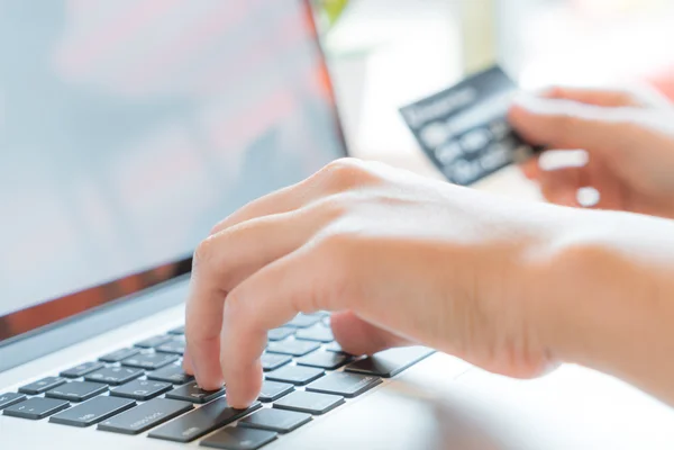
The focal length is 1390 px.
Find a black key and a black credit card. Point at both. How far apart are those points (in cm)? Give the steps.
Black key: pixel (201, 421), depth ≈ 50.0 cm
Black credit card: pixel (468, 127), depth ≈ 71.5 cm
Offset in the image plane ≈ 16.8 cm
Depth offset = 71.5 − 50.0 = 21.5 cm
Total distance = √(offset in the image plane² + depth offset²) = √(16.8² + 21.5²) = 27.3 cm
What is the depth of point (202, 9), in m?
0.71
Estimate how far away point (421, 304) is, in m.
0.48
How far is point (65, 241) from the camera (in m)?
0.61
